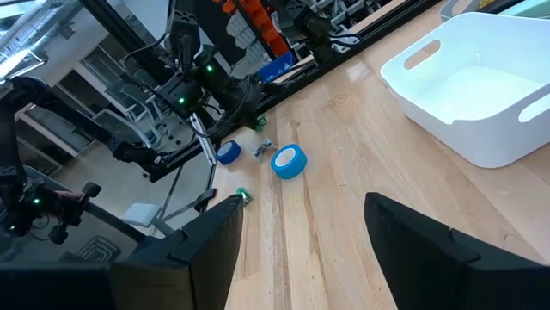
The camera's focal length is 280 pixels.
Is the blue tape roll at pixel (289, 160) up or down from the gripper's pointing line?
For pointing at the blue tape roll at pixel (289, 160), the required vertical shift in the gripper's own frame is down.

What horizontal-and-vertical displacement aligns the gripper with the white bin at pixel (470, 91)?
26 cm to the right and 1 cm up in the end effector's frame.

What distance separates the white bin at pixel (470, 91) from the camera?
It's roughly 38 cm from the lens.

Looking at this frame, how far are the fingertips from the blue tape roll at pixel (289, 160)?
It's 37 cm.

